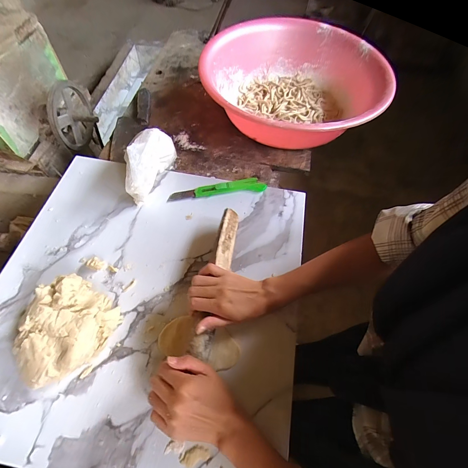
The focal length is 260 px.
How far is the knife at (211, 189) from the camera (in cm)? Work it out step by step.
Opposite edges: (169, 196), (267, 185)
Real span parallel to the image plane ≈ 19.8 cm
Span in the image = √((267 - 169)² + (196 - 185)²) = 99 px
Distance = focal length × real span / span in the image = 260 × 19.8 / 99 = 52.0 cm
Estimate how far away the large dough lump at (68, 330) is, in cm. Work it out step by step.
Opposite edges: (92, 284), (25, 381)
Real span parallel to the image plane ≈ 16.3 cm
Span in the image = √((92 - 25)² + (381 - 284)²) = 118 px
Distance = focal length × real span / span in the image = 260 × 16.3 / 118 = 35.9 cm
